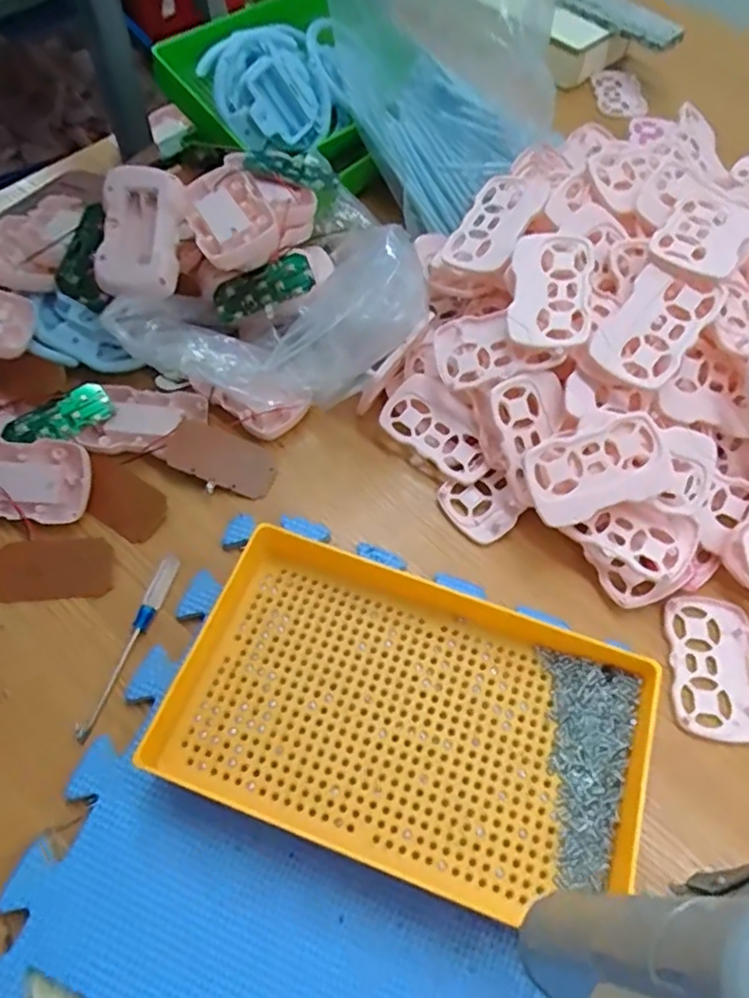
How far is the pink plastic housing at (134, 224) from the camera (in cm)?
43.3
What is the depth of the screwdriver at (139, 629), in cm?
38.6
